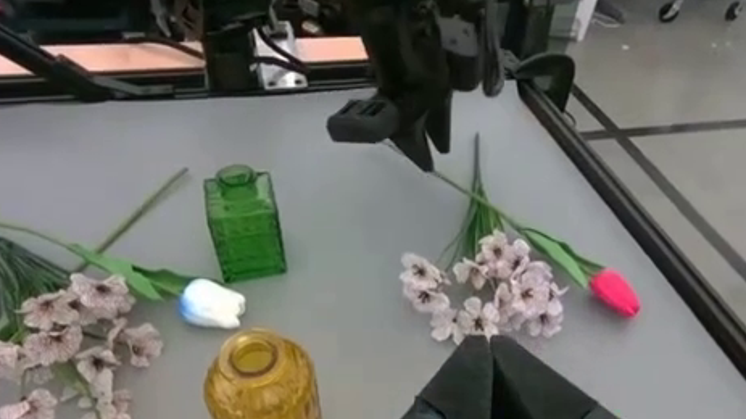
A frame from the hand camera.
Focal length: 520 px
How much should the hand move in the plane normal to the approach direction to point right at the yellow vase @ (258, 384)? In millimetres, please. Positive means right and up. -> (-107, -98)
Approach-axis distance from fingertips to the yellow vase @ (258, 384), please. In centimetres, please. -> 13.5
